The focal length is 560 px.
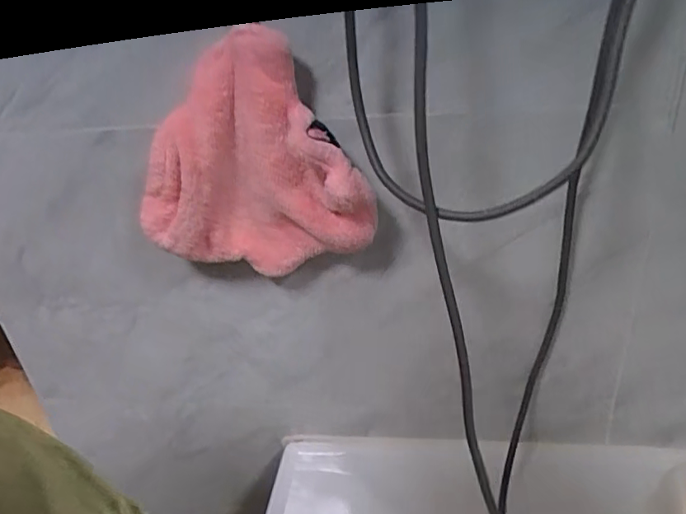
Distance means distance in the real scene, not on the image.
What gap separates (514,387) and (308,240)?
25.2cm

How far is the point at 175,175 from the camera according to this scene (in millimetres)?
409

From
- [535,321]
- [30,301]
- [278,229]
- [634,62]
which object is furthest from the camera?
[30,301]

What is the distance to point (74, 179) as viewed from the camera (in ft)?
1.562

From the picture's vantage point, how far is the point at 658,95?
38.7 centimetres

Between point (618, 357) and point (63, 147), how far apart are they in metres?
0.511

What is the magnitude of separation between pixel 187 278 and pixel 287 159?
176 mm

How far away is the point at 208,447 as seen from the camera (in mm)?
639

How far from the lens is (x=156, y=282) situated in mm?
520

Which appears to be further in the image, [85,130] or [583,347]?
[583,347]

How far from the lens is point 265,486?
2.156 feet

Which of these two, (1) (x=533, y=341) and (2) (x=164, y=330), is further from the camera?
(2) (x=164, y=330)

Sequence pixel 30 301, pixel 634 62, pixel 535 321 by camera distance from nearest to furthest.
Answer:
pixel 634 62
pixel 535 321
pixel 30 301

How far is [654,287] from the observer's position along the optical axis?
18.50 inches

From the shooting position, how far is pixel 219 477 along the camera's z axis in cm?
65.9

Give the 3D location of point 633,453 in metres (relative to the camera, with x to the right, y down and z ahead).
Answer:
(0.286, 0.193, 0.555)

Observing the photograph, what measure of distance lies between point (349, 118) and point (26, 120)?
27.1 cm

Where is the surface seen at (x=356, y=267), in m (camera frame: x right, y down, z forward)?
(0.012, 0.009, 0.481)

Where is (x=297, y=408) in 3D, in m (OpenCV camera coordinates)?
(-0.047, 0.156, 0.583)

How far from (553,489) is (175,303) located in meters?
0.431

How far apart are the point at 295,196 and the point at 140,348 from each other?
27.2 cm

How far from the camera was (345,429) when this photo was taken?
590 mm

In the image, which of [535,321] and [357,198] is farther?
[535,321]
